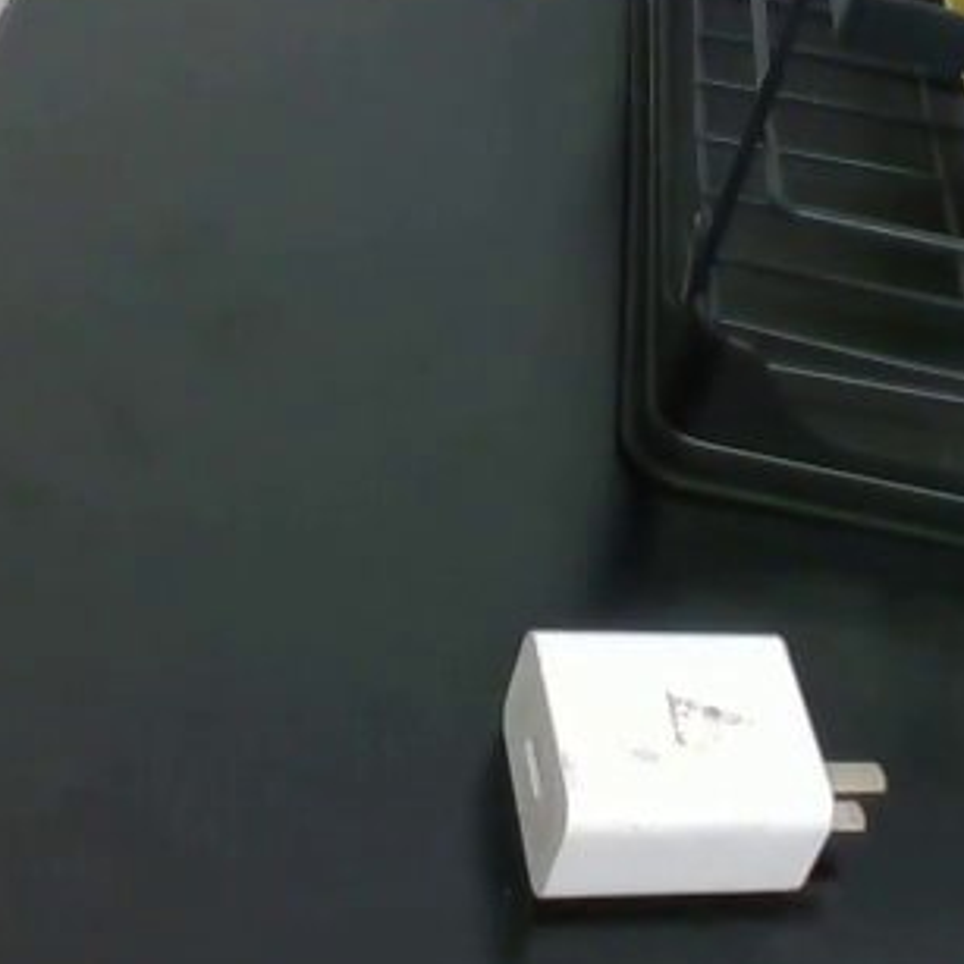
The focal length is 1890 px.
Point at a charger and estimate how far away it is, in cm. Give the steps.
Pixel: (664, 752)
Endpoints: (510, 764), (871, 764)
Size in pixels = 871 - 510 = 361 px
Real size ≈ 7.3 cm
Distance from the camera = focal length · real size / size in pixels = 1890 · 7.3 / 361 = 38.2 cm
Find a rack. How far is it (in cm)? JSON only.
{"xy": [846, 343], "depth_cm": 49.7}
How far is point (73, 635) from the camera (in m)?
0.378
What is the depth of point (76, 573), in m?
0.391
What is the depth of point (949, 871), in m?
0.390
